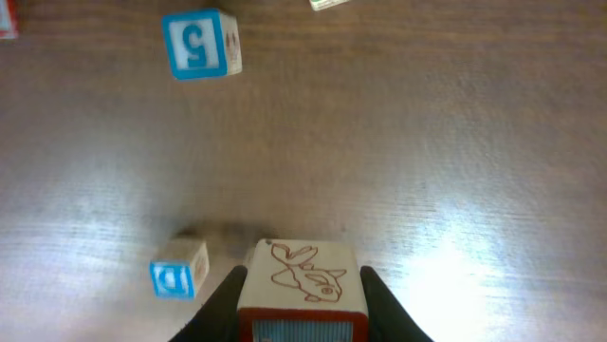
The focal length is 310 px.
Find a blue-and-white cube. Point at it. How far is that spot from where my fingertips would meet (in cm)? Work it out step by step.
Where the fingertips would meet: pixel (300, 283), depth ≈ 9.5 cm
Blue-and-white cube: pixel (180, 264), depth ≈ 20.6 cm
Forward = object depth − fingertip depth = 20.6 − 9.5 = 11.1 cm
Right of the fingertips ≈ -8.0 cm
Down from the fingertips ≈ 2.9 cm
Distance = √(forward² + right² + down²) = √(11.1² + (-8.0)² + 2.9²) = 14.0 cm
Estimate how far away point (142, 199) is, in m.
0.224
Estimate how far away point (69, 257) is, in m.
0.251
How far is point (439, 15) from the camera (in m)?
0.167
